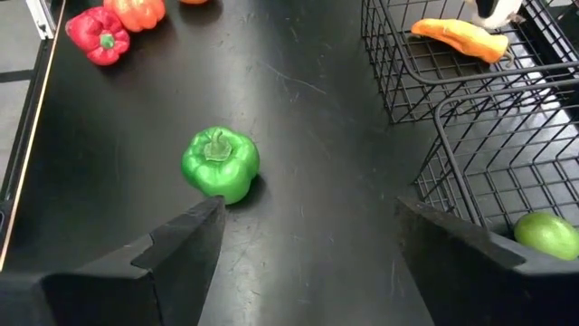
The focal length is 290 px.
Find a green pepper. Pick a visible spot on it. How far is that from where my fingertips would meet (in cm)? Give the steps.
Where the fingertips would meet: pixel (316, 213), depth ≈ 10.9 cm
Green pepper: pixel (220, 163), depth ≈ 28.2 cm
Ahead = object depth − fingertip depth = 28.2 − 10.9 = 17.3 cm
Right of the fingertips ≈ -7.6 cm
Down from the fingertips ≈ -1.8 cm
Distance = √(ahead² + right² + down²) = √(17.3² + (-7.6)² + (-1.8)²) = 19.0 cm
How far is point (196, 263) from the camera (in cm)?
8.0
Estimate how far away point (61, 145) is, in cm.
38.5
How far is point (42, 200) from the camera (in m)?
0.354
